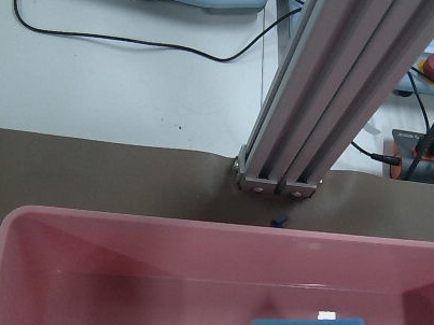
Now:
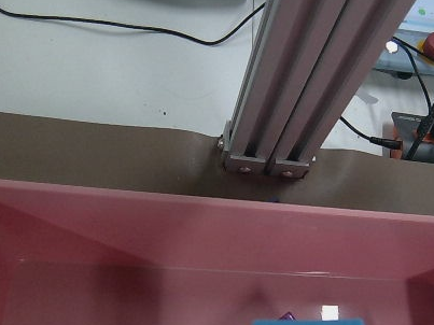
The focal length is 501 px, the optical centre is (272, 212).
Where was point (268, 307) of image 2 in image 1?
[277, 315]
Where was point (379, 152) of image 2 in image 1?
[380, 171]
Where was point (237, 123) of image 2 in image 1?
[254, 148]
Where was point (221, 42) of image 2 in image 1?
[233, 59]
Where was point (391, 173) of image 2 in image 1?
[390, 193]
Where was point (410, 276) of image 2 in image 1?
[406, 290]
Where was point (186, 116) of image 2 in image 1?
[200, 131]
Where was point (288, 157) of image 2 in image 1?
[297, 179]
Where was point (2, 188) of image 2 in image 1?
[53, 215]
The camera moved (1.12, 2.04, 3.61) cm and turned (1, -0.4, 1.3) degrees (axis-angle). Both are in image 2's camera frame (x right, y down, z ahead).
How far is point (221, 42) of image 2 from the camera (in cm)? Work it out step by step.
Match in image 1: (233, 59)
Lens distortion: small
With the camera's turn undone = (233, 59) rotated by (-1, 0.4, -1.3) degrees = (233, 69)
Parallax in y = 69 − 42 = 27 px
Pixels from centre = 69 − 212 = -143 px
Depth = (focal length × move down − pixels from centre × move ahead) ÷ parallax = (501 × 2.04 − (-143) × 3.61) ÷ 27 = (1022.04 − (-516.23)) ÷ 27 = 1538.27 ÷ 27 = 57.0 cm
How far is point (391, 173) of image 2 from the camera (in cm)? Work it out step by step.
Match in image 1: (390, 193)
Lens distortion: small
With the camera's turn undone = (390, 193) rotated by (-1, 0.4, -1.3) degrees = (393, 199)
Parallax in y = 199 − 173 = 26 px
Pixels from centre = 199 − 212 = -13 px
Depth = (focal length × move down − pixels from centre × move ahead) ÷ parallax = (501 × 2.04 − (-13) × 3.61) ÷ 26 = (1022.04 − (-46.93)) ÷ 26 = 1068.97 ÷ 26 = 41.1 cm
